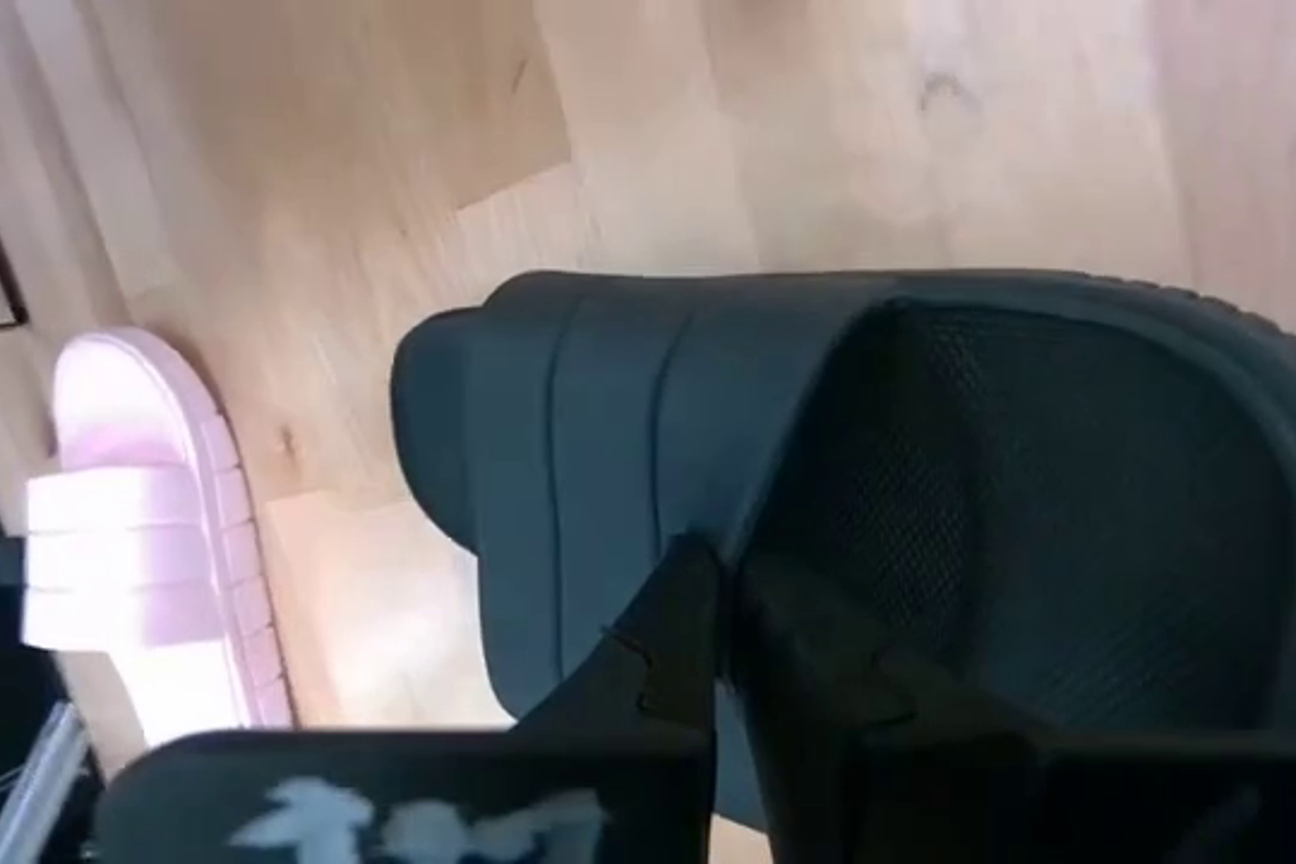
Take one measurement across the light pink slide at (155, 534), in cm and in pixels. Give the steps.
Actual span: about 8.9 cm
Edges: (28, 556), (250, 519)
Span in the image = sqrt((250 - 28)^2 + (556 - 519)^2) = 225 px
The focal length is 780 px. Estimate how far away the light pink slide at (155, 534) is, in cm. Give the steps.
Distance = focal length * actual span / span in the image = 780 * 8.9 / 225 = 30.9 cm
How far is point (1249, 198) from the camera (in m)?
0.160
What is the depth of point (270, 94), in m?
0.268
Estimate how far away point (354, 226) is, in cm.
26.6
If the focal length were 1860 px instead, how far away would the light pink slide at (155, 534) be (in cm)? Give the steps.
Distance = focal length * actual span / span in the image = 1860 * 8.9 / 225 = 73.6 cm
